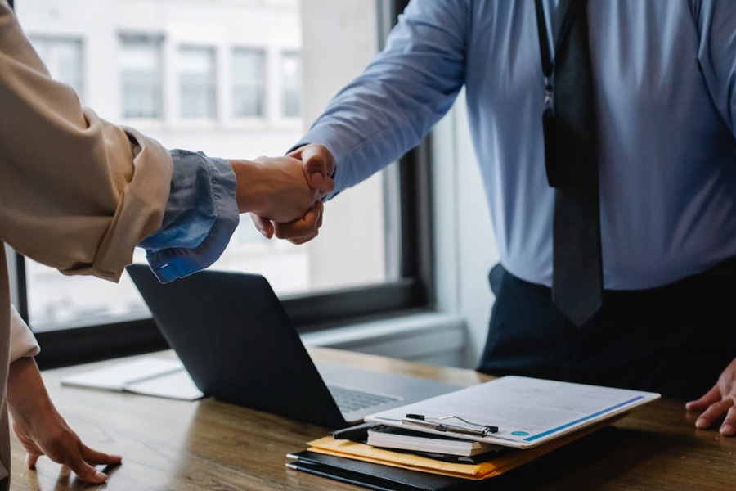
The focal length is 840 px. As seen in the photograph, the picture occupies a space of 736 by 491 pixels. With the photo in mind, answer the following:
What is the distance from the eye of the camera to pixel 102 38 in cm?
210

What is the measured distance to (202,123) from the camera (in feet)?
7.66

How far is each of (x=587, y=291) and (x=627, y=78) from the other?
357mm

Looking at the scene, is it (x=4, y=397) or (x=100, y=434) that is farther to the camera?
(x=100, y=434)

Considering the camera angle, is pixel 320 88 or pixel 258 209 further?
pixel 320 88

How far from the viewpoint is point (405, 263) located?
113 inches

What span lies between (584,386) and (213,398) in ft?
1.92

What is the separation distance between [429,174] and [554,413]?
1921 millimetres

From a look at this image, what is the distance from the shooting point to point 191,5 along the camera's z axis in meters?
2.29

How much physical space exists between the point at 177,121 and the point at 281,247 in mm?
512

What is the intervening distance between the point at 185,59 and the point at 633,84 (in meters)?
1.34

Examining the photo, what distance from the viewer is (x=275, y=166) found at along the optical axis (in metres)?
1.20

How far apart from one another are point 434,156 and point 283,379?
181 centimetres

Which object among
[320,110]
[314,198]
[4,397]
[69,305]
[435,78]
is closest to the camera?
[4,397]

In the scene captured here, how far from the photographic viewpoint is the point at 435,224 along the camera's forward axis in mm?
2887

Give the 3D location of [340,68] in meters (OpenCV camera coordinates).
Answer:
(-0.09, -0.59, 2.77)

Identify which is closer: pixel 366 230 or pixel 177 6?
pixel 177 6

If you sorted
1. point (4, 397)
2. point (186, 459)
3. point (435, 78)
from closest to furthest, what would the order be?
1. point (4, 397)
2. point (186, 459)
3. point (435, 78)

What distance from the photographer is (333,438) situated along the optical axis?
1.03 meters

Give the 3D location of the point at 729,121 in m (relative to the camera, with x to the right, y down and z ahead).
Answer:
(0.56, -0.19, 1.30)

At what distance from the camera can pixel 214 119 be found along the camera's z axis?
2365 millimetres

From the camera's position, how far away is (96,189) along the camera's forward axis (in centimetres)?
77

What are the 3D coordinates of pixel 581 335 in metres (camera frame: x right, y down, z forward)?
(0.36, 0.15, 1.41)
